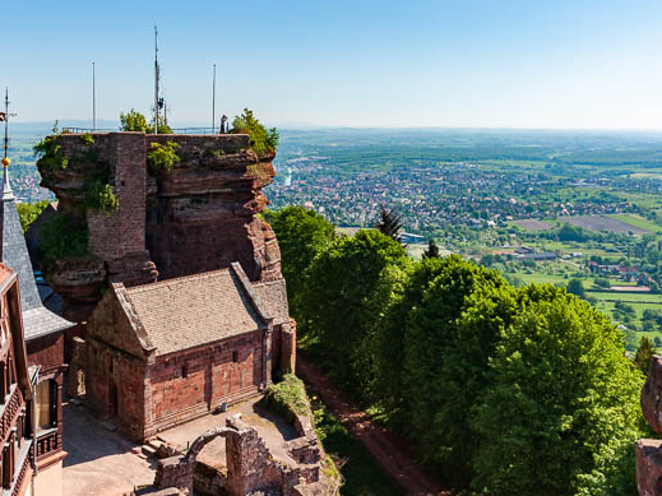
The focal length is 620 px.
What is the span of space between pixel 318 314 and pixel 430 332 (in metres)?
15.9

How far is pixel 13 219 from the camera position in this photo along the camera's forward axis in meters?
22.0

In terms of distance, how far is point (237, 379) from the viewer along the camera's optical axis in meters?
33.9

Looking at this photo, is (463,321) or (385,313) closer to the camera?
(463,321)

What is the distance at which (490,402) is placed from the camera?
28.2 m

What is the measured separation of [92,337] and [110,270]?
5.16 m

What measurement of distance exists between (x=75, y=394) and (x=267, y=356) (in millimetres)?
10711

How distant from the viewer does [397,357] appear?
39832 millimetres

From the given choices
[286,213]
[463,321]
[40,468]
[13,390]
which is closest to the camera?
[13,390]

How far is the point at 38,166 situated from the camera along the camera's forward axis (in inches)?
1448

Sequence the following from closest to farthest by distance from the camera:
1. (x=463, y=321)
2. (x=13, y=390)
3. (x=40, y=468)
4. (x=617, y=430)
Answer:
(x=13, y=390), (x=40, y=468), (x=617, y=430), (x=463, y=321)

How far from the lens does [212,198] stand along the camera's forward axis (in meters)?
41.0

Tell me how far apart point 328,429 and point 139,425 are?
51.3 ft

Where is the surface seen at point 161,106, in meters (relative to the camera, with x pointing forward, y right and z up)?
(40.90, -11.16, 9.31)

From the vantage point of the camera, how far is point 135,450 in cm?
2905

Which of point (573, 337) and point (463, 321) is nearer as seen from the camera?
point (573, 337)

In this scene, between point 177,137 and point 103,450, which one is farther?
point 177,137

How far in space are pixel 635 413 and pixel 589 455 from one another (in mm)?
2549

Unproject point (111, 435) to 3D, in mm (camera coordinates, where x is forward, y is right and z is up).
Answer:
(30339, -10719, -9163)

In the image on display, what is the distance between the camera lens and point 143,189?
36756mm

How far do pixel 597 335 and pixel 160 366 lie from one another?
20.4m

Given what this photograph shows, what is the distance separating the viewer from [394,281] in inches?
1735

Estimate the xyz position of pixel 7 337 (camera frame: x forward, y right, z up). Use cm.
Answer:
(1498, -780, -215)
